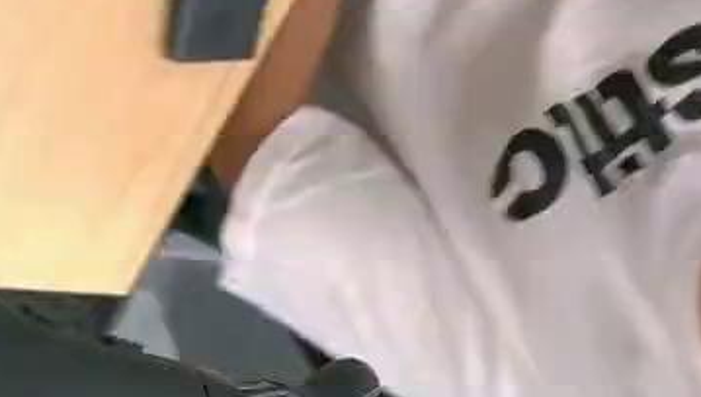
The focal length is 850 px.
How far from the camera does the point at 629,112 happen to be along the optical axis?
64.9cm

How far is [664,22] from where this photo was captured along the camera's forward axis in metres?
0.68

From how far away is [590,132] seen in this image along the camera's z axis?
649 millimetres

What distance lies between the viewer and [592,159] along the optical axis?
640mm

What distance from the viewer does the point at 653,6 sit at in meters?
0.69

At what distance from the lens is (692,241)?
590mm

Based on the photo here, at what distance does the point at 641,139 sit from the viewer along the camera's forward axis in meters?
0.64
